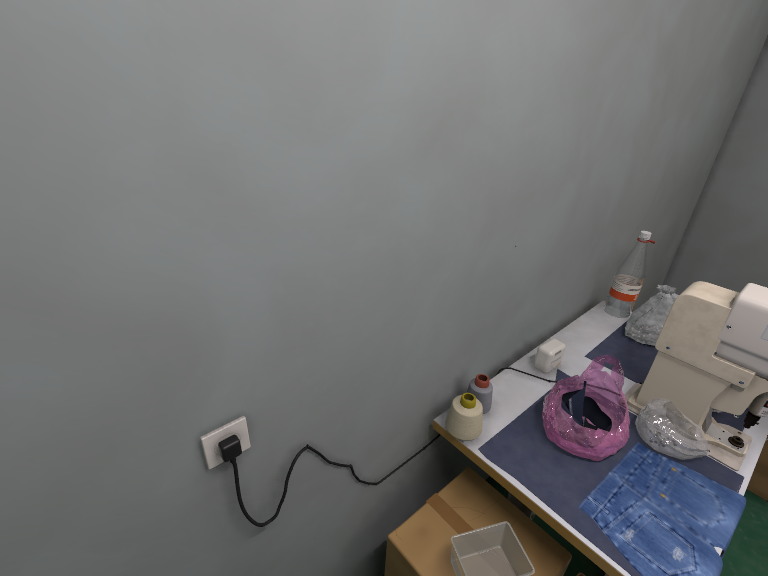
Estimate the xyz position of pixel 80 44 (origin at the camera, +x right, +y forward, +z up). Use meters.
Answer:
(-0.319, 0.426, 0.256)

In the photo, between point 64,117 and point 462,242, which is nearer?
point 64,117

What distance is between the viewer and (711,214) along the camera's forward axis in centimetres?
254.7

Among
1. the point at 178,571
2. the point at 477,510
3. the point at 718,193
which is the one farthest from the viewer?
the point at 718,193

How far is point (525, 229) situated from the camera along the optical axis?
1.225 metres

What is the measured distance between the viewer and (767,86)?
7.224 feet

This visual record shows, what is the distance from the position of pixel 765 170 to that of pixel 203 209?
3.033 meters

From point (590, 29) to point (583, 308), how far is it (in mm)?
1220

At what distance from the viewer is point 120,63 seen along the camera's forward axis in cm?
45.3

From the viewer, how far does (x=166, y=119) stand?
1.649ft

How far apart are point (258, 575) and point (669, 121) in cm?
216.5

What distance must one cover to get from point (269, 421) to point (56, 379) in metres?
0.384

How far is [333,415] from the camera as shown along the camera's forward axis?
960 mm

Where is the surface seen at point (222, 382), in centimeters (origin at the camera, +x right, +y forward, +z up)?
(-28.5, 71.3, -16.7)

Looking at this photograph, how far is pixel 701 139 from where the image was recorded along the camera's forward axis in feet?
6.874

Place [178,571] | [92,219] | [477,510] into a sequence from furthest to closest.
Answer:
[477,510], [178,571], [92,219]

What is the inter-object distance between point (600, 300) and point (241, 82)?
78.37 inches

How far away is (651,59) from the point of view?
1339mm

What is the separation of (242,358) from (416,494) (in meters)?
1.037

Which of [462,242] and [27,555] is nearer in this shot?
[27,555]

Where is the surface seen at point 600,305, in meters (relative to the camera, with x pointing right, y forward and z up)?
(1.032, 1.927, -0.083)

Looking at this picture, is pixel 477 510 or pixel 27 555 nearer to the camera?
pixel 27 555

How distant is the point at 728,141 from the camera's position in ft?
7.830
